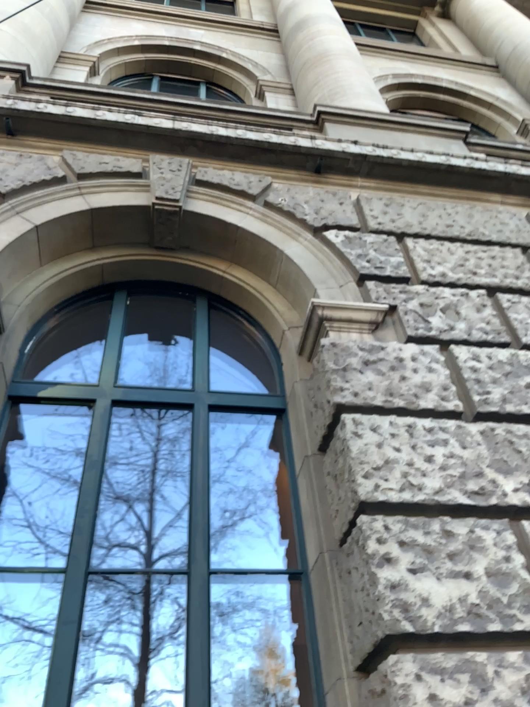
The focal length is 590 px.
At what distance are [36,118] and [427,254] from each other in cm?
276

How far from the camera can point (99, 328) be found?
4082 mm

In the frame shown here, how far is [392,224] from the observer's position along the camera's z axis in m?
3.97

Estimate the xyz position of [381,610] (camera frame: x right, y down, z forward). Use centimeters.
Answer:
(42, 94, 212)

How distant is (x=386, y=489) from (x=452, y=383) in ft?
2.54

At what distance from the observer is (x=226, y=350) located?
4.62 meters

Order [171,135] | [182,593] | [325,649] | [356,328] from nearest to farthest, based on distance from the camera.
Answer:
[325,649]
[182,593]
[356,328]
[171,135]

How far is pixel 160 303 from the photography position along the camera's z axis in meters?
4.29

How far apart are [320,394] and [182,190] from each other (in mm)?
1758

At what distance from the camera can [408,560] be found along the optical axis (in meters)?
2.19

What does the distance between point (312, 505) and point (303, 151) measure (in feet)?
8.67

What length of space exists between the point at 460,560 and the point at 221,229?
8.20 ft

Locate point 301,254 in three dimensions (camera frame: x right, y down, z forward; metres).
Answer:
(0.23, -0.56, 3.61)

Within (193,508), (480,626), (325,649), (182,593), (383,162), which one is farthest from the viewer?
(383,162)

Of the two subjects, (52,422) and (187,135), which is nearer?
(187,135)

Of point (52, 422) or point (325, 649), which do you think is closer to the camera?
point (325, 649)

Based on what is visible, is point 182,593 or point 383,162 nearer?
point 182,593

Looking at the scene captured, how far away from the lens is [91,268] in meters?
3.70

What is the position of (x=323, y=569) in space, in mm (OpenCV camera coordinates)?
(261, 981, 2619)

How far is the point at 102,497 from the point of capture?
2.93 metres

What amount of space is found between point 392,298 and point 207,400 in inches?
47.4

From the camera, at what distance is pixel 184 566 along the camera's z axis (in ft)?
8.93

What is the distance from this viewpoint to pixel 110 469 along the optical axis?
10.1 feet
